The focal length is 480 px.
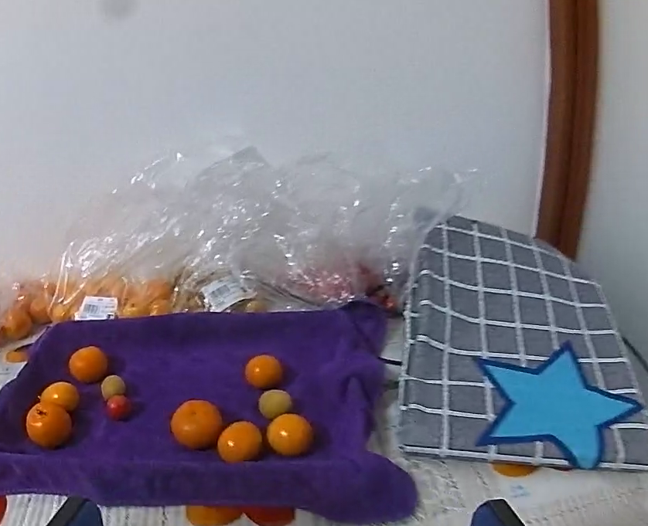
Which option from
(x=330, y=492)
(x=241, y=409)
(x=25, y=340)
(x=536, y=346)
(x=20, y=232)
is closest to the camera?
(x=330, y=492)

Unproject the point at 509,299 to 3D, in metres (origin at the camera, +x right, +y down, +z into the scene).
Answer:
(0.201, 0.032, 0.489)

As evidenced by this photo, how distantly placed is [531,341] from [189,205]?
0.424 meters

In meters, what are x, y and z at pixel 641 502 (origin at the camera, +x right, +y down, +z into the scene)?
(0.269, 0.176, 0.291)

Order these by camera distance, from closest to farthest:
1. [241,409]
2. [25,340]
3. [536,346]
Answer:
[241,409] < [536,346] < [25,340]

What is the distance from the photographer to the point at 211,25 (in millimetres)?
539

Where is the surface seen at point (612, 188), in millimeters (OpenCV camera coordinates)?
(397, -124, 575)

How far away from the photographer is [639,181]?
518mm

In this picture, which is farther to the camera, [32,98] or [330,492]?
[32,98]

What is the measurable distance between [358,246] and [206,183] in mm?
216

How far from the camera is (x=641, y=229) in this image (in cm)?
52.1

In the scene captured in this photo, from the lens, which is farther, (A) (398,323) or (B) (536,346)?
(A) (398,323)

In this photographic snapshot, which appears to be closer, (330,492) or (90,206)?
(330,492)

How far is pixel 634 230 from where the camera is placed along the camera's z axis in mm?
535

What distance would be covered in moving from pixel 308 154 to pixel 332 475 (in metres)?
0.435

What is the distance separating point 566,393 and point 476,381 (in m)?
0.088

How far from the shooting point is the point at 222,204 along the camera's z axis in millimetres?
578

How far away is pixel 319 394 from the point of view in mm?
419

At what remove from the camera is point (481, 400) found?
0.386m

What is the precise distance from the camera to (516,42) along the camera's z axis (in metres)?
0.596

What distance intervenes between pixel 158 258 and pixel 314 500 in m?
0.378

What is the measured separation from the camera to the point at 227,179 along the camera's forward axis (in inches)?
23.31
